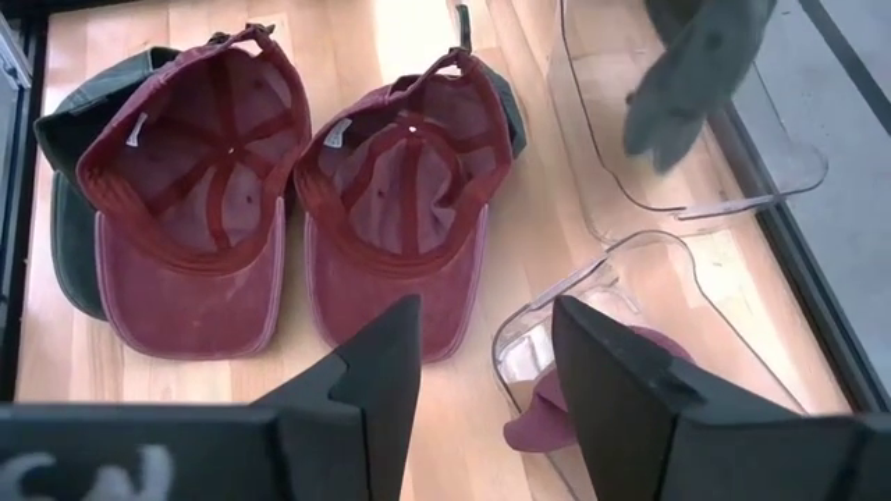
TCP move to the grey-green hat @ <692, 70> (L/R, U/D, F/B) (m) = right: 0.158, up: 0.062, forward: 0.233
